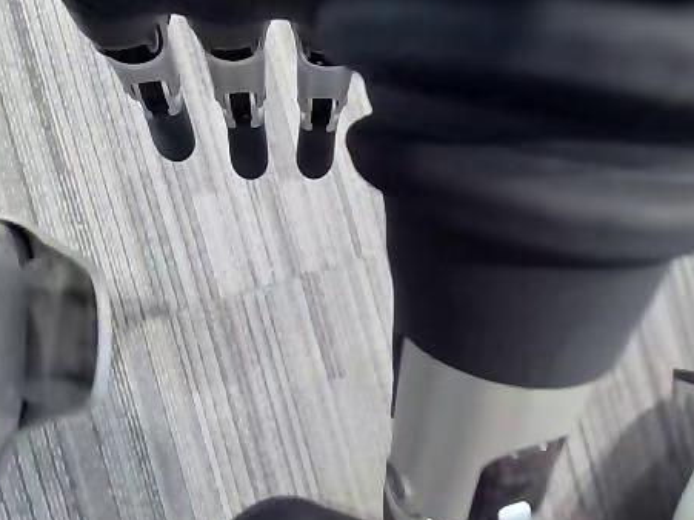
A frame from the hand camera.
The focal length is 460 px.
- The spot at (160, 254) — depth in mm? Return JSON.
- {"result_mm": 398}
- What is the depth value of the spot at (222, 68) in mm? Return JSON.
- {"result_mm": 123}
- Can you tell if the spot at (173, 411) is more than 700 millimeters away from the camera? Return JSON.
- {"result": false}
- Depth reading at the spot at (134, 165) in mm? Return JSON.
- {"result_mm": 394}
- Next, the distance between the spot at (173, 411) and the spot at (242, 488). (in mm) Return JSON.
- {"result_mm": 94}
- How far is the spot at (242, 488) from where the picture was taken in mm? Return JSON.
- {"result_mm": 417}
